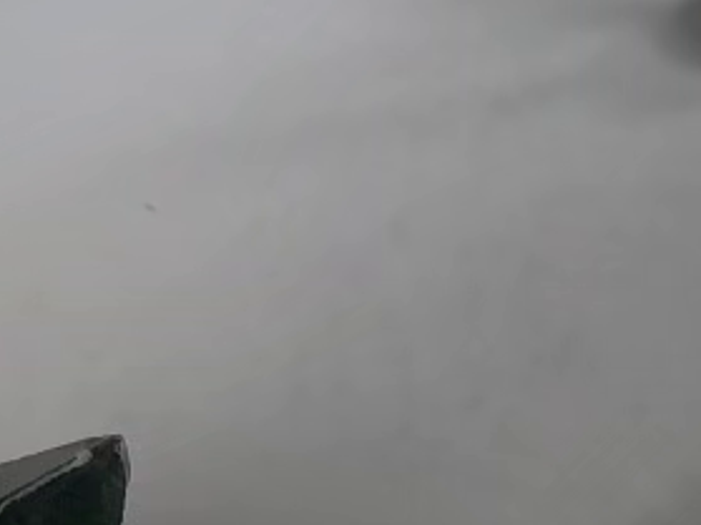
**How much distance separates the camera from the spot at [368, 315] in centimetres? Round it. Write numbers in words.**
fifteen centimetres

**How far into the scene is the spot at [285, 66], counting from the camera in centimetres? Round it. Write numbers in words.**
twenty centimetres

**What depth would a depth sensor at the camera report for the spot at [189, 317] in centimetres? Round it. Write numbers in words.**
sixteen centimetres

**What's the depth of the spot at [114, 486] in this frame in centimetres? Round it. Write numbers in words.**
ten centimetres

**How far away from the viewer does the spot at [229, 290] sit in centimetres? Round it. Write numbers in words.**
sixteen centimetres

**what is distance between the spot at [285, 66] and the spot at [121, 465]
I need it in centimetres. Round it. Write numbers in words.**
twelve centimetres

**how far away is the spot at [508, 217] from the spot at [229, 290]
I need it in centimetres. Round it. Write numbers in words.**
five centimetres

